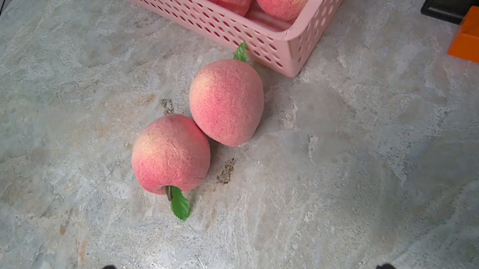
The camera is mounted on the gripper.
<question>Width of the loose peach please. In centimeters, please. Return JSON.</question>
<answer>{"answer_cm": 7.2}</answer>
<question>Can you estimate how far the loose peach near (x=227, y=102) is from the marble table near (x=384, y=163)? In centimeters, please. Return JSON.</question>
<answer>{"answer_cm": 14.9}</answer>
